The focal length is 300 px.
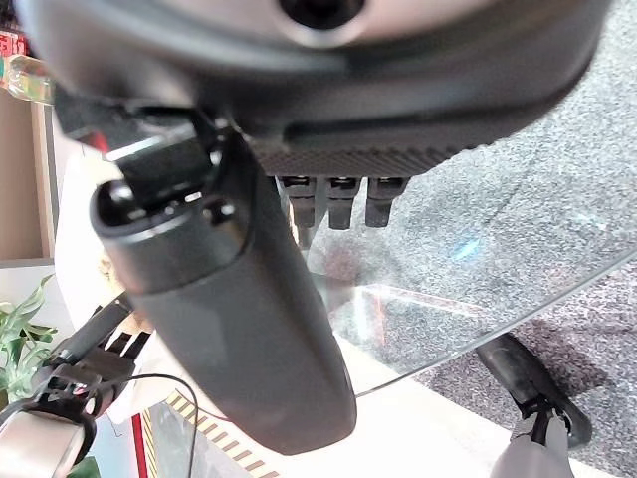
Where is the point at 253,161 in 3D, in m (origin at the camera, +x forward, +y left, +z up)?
(0.064, 0.013, 0.018)

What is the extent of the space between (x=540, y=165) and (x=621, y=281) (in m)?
0.197

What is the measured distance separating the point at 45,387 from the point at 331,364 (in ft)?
0.940

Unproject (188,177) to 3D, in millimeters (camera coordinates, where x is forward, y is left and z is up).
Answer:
(55, 24, 13)

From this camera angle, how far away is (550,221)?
450mm

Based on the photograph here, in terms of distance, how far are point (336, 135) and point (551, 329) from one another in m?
0.567

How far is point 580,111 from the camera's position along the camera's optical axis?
0.415 metres

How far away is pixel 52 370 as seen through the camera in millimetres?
253

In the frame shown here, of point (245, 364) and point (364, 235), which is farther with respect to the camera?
point (364, 235)

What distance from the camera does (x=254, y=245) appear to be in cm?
6.5

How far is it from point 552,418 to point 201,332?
540 mm

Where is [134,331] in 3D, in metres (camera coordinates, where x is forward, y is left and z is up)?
(0.302, 0.182, -0.083)

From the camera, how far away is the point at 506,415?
0.511m

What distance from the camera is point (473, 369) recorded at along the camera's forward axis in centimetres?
53.4

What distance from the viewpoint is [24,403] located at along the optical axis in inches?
9.46

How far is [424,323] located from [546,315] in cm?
19.0

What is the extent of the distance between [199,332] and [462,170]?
0.549 metres

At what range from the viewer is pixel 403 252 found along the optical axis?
0.588 metres

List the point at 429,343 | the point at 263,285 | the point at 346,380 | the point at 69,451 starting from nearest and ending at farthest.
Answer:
the point at 263,285 → the point at 346,380 → the point at 69,451 → the point at 429,343

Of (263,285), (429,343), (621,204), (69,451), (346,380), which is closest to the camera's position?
(263,285)

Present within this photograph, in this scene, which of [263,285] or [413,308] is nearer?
[263,285]

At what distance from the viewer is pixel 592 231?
42.6cm
